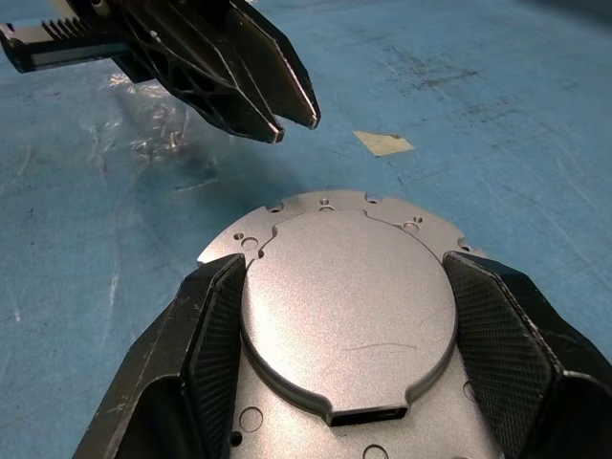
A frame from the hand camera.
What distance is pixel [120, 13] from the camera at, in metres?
0.127 m
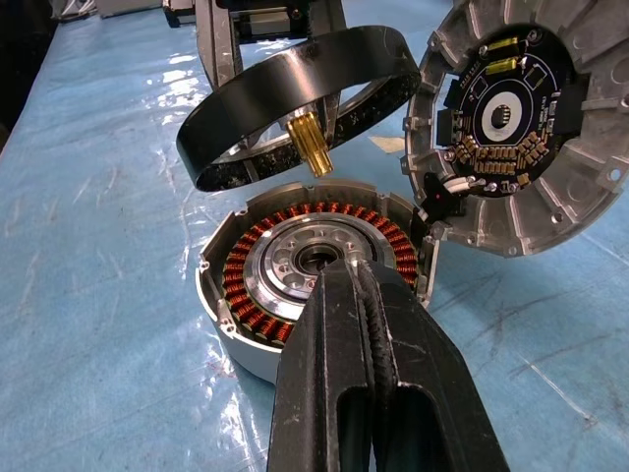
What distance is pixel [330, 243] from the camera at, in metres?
0.159 m
